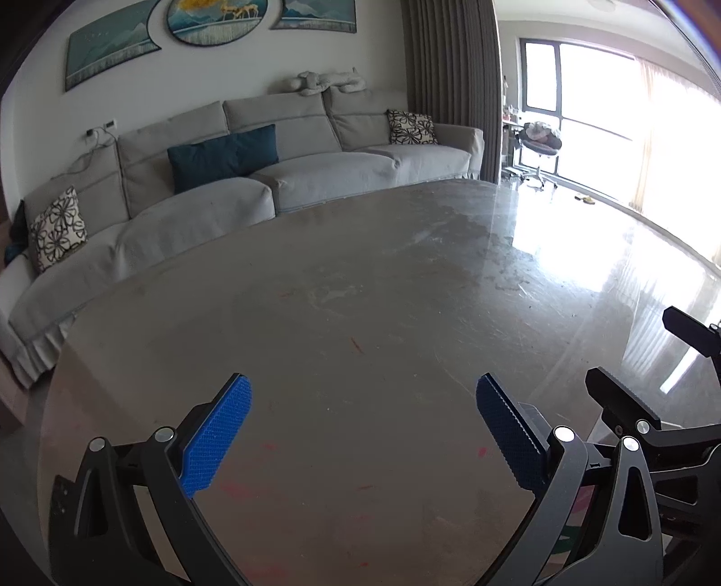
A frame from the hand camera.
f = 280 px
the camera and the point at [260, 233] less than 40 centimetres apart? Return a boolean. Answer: false
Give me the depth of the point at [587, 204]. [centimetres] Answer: 211.2 centimetres
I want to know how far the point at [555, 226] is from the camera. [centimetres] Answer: 54.1 centimetres
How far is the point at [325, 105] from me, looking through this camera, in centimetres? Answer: 161.5 centimetres
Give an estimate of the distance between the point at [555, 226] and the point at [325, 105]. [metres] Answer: 1.787 metres
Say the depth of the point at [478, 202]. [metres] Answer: 0.653 metres
